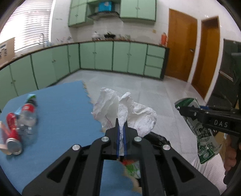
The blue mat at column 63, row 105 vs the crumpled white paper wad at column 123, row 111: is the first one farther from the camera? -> Yes
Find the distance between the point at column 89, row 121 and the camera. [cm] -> 21.5 cm
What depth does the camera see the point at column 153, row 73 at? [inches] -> 74.1 in
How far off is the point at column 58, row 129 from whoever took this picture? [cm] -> 18.1 cm
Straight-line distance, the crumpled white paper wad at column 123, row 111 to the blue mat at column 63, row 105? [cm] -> 23.4 cm
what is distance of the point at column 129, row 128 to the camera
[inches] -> 3.9 in
